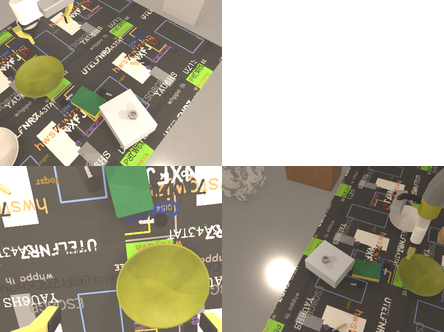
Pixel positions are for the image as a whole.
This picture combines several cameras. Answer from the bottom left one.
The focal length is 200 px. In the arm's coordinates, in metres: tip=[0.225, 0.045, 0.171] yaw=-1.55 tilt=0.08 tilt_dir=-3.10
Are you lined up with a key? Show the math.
Key: at (156, 220)
Spot straight below the gripper: (124, 239)
Gap right in the picture ≈ 0.061 m
Gap up in the picture ≈ 0.041 m
Picture right, in the arm's axes = (cos(yaw), sin(yaw)) = (cos(-1.55), sin(-1.55)) = (0.021, -1.000)
Picture up, in the arm's axes = (-sin(yaw), cos(yaw)) = (1.000, 0.021)
Move = gap right × picture right + gap up × picture up = 0.061 × (0.021, -1.000) + 0.041 × (1.000, 0.021) = (0.042, -0.060) m
New position = tip + move = (0.225, 0.045) + (0.042, -0.060) = (0.267, -0.015) m
Distance to move = √(0.042² + (-0.060)²) = 0.073 m
Lined up (within 0.02 m)? 0.073 ≥ 0.02, so no
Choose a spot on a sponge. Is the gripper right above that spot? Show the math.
Sponge: at (129, 189)
Spot straight below the gripper: (124, 239)
Gap right in the picture ≈ 0.005 m
Gap up in the picture ≈ 0.093 m
Picture right, in the arm's axes = (cos(yaw), sin(yaw)) = (cos(-1.55), sin(-1.55)) = (0.021, -1.000)
Picture up, in the arm's axes = (-sin(yaw), cos(yaw)) = (1.000, 0.021)
Move = gap right × picture right + gap up × picture up = 0.005 × (0.021, -1.000) + 0.093 × (1.000, 0.021) = (0.093, -0.003) m
New position = tip + move = (0.225, 0.045) + (0.093, -0.003) = (0.318, 0.042) m
Distance to move = √(0.093² + (-0.003)²) = 0.093 m
Lined up (within 0.02 m)? 0.093 ≥ 0.02, so no
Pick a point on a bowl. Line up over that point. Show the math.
Bowl: at (162, 285)
Spot straight below the gripper: (124, 239)
Gap right in the picture ≈ 0.086 m
Gap up in the picture ≈ -0.094 m
Picture right, in the arm's axes = (cos(yaw), sin(yaw)) = (cos(-1.55), sin(-1.55)) = (0.021, -1.000)
Picture up, in the arm's axes = (-sin(yaw), cos(yaw)) = (1.000, 0.021)
Move = gap right × picture right + gap up × picture up = 0.086 × (0.021, -1.000) + (-0.094) × (1.000, 0.021) = (-0.092, -0.088) m
New position = tip + move = (0.225, 0.045) + (-0.092, -0.088) = (0.133, -0.043) m
Distance to move = √((-0.092)² + (-0.088)²) = 0.127 m
Lined up before the move (within 0.02 m)? 0.127 ≥ 0.02, so no
